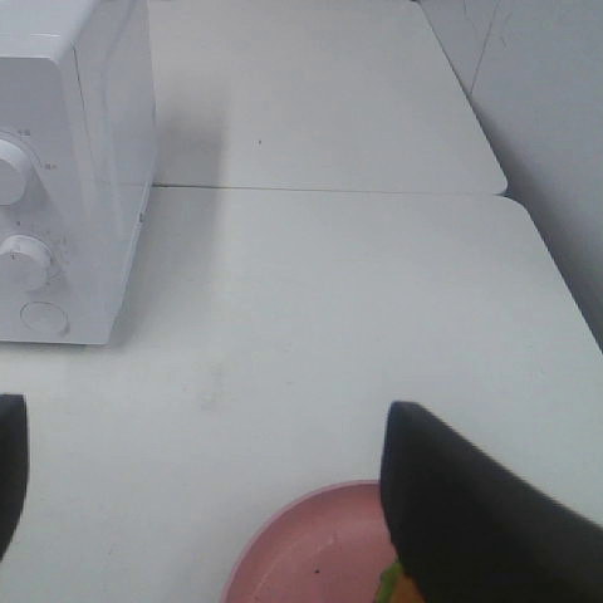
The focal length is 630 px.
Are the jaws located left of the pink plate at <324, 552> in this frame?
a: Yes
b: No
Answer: a
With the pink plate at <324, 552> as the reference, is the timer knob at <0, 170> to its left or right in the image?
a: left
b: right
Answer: a
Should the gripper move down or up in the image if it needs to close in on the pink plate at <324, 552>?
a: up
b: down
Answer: b
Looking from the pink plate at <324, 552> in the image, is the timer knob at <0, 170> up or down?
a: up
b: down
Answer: a
